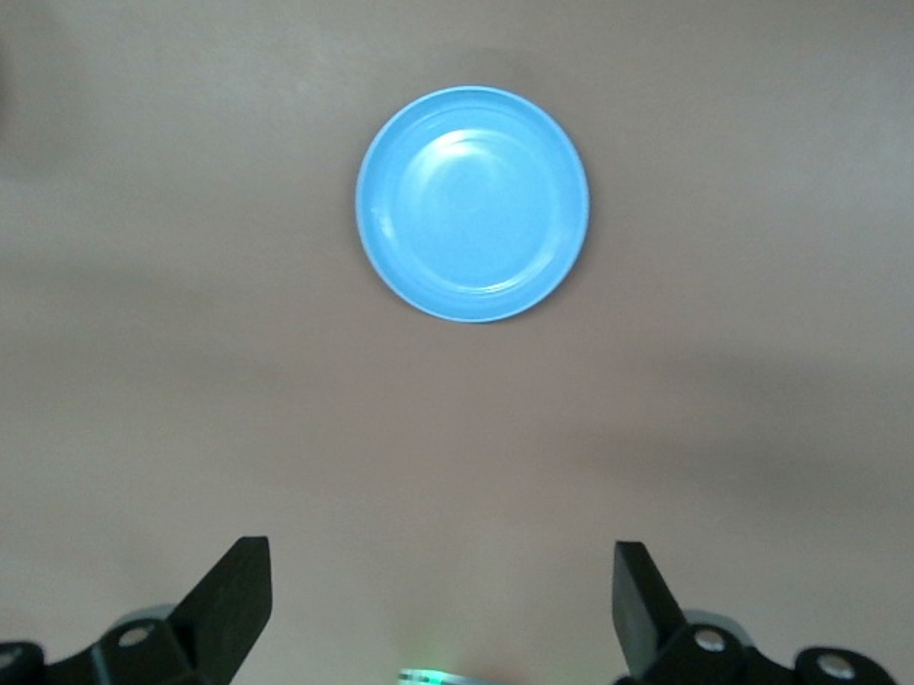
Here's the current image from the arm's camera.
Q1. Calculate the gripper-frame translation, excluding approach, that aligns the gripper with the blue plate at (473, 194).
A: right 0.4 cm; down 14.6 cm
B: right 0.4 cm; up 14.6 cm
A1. B

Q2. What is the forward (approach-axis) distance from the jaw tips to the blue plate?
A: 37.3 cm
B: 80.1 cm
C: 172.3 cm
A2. A

